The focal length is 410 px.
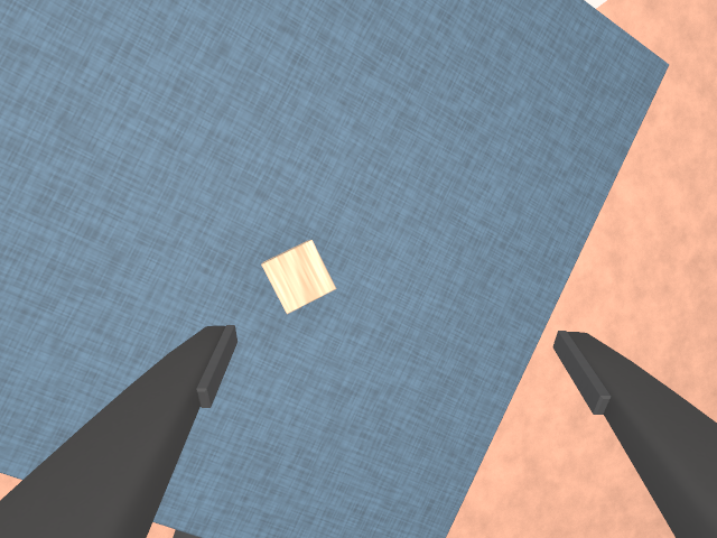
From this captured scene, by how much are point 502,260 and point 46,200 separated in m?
0.340

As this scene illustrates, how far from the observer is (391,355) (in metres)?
0.331

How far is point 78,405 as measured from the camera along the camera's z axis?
0.287 m

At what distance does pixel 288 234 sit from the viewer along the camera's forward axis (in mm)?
309

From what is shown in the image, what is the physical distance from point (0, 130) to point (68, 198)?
5.8 centimetres

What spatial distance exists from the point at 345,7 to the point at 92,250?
25.3cm

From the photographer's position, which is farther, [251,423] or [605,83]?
[605,83]

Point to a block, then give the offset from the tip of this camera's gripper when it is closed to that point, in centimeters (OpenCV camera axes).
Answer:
[298, 276], offset (-5.0, -1.3, 16.3)

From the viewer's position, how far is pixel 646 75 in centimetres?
36.4

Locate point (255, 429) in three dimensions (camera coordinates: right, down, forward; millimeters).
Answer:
(-78, 122, 313)

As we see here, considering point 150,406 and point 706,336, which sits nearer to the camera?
point 150,406

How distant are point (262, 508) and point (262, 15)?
36.8cm

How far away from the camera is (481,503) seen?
42.72 inches

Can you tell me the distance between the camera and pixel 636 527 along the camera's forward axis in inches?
46.91

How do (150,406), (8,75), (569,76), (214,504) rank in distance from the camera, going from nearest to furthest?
1. (150,406)
2. (8,75)
3. (214,504)
4. (569,76)

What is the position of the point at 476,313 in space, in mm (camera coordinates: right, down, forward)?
(99, 37, 344)

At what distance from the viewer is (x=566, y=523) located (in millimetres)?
1142

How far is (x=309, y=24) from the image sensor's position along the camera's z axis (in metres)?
0.304
